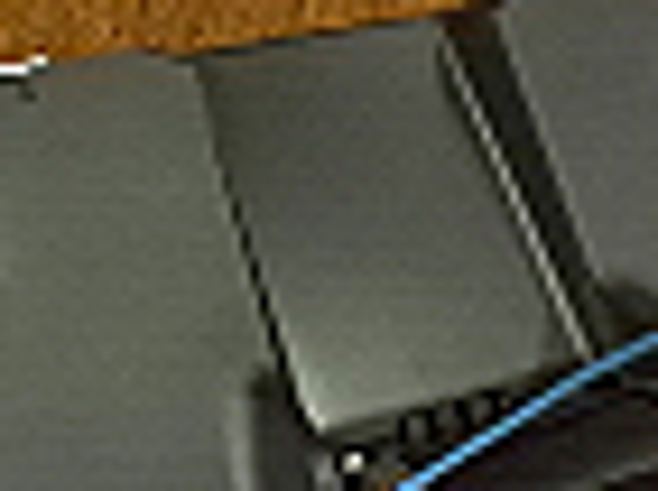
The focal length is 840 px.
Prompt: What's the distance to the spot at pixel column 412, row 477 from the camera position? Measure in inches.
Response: around 15.1 inches

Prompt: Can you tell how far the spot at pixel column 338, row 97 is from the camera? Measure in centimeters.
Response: around 51.7 centimeters

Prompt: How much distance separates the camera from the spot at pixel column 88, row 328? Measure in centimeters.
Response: around 40.0 centimeters

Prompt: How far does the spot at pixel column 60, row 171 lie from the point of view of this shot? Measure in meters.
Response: around 0.416 meters

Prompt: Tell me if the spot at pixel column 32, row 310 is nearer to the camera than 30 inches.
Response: yes

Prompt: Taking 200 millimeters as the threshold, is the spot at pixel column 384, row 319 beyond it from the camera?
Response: yes

